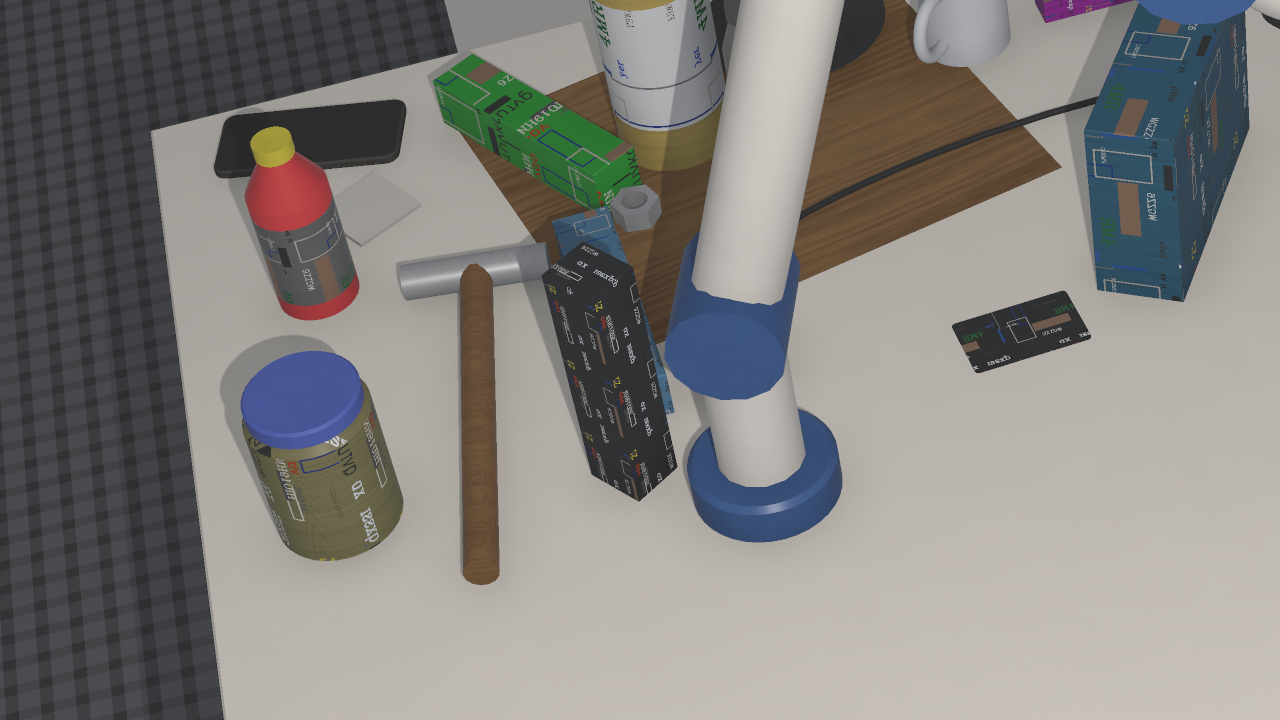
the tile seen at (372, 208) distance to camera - 2.38 m.
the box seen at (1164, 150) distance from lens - 2.07 m.
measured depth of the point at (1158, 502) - 2.04 m.
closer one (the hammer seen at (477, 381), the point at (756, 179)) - The point at (756, 179).
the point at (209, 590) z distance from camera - 2.12 m.
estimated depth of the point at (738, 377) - 1.97 m.
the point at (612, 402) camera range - 2.05 m.
